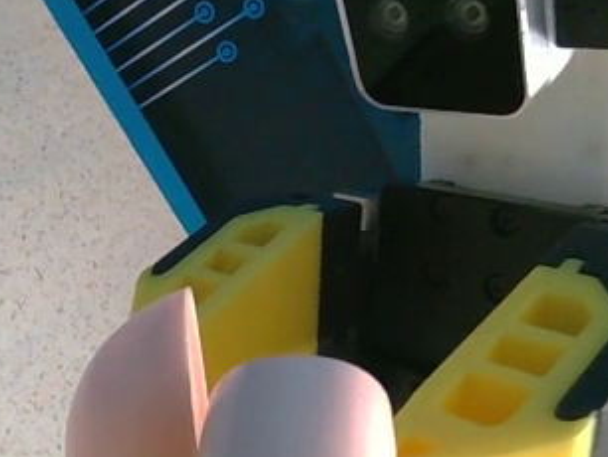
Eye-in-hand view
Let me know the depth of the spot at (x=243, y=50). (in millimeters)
roughly 673 millimeters

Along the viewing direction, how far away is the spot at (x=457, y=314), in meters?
roughly 0.179 meters

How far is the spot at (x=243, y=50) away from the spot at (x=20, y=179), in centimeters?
roughly 25.2 centimeters

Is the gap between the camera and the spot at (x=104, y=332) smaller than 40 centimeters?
no

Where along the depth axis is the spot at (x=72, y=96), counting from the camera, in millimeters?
roughly 593 millimeters

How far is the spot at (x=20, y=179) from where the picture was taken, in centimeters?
roughly 49.0 centimeters

